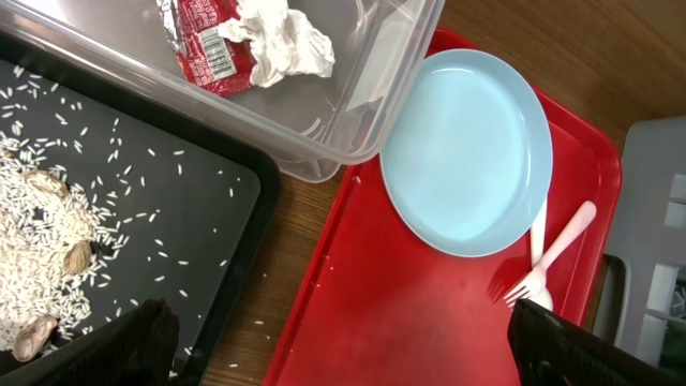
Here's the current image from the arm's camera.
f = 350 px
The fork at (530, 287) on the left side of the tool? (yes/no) no
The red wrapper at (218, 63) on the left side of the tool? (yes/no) yes
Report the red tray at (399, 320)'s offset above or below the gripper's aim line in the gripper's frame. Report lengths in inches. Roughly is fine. The gripper should go 6 in down.
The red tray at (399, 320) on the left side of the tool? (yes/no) no
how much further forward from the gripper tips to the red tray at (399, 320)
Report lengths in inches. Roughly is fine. 6 in more.
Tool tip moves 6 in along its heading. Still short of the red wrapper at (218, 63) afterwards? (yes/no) yes
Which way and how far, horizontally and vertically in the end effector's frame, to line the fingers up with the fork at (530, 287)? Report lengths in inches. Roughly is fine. Shift 7 in right and 6 in down.
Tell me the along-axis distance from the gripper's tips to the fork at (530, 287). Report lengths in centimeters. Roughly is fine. The fork at (530, 287) is 19 cm ahead.
